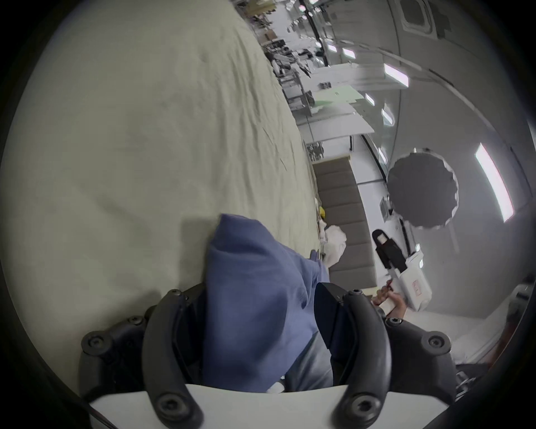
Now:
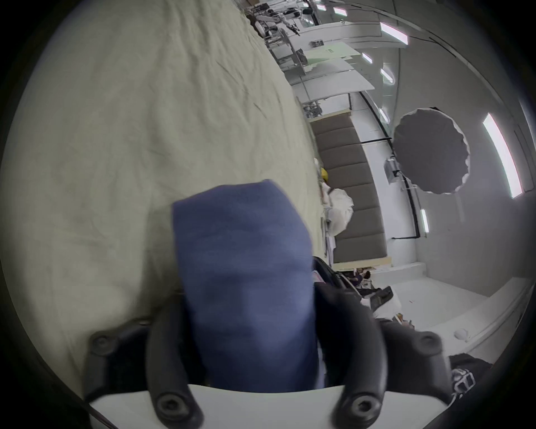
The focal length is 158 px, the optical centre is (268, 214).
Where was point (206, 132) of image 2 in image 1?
[265, 185]
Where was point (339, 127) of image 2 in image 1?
[338, 170]
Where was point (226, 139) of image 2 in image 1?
[271, 189]
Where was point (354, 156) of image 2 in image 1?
[350, 197]
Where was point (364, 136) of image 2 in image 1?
[361, 178]
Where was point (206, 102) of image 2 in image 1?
[263, 164]
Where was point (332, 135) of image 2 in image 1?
[331, 177]
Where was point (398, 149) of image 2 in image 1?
[391, 190]
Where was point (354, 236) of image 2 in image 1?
[346, 268]
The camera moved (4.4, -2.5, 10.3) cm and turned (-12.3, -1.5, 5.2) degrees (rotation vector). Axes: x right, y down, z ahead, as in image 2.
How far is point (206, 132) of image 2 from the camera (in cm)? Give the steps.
In image 1: (265, 185)
Lens distortion: too large to triangulate
Depth by eye: about 10.8 cm
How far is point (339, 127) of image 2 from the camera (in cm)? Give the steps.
In image 1: (338, 170)
Lens distortion: too large to triangulate
Depth by eye: about 101.8 cm
